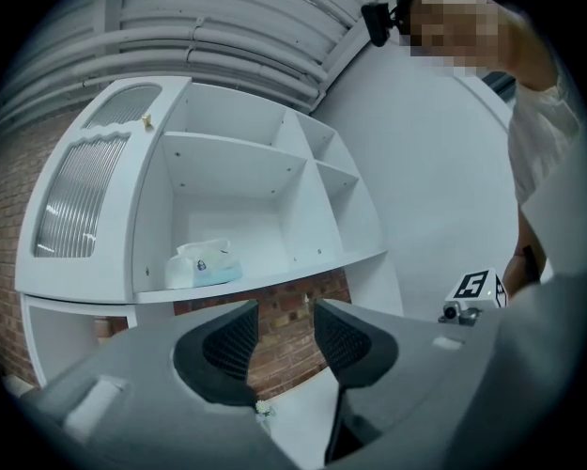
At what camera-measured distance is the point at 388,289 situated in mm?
489

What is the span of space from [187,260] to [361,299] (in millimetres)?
675

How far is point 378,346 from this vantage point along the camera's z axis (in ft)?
0.15

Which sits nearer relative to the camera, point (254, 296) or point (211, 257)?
point (211, 257)

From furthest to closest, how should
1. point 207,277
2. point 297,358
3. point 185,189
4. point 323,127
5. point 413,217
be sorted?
point 413,217
point 323,127
point 297,358
point 185,189
point 207,277

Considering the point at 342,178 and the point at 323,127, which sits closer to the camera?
the point at 342,178

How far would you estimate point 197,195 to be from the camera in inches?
16.84

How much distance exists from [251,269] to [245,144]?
37.4cm

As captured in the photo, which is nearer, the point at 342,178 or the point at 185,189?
the point at 185,189

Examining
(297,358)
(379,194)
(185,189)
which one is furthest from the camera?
(379,194)

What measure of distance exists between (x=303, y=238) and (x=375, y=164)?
788 mm

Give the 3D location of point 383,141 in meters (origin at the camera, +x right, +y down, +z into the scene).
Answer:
(0.592, -0.609, 0.733)

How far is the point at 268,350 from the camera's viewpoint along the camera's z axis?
0.45 m

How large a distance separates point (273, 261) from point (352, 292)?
1.372 ft

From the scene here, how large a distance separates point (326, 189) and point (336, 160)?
0.20 meters

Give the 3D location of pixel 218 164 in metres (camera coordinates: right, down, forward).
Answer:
(-0.205, -0.191, 0.335)

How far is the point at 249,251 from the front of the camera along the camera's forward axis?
47.5 centimetres

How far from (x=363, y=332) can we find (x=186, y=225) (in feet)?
1.66

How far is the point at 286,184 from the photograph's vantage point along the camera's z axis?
1.651 feet

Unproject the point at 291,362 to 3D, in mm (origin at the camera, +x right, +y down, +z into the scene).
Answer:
(-6, 519, 466)

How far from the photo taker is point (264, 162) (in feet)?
1.23

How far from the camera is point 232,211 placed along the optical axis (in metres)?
0.48

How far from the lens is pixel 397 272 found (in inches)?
29.42
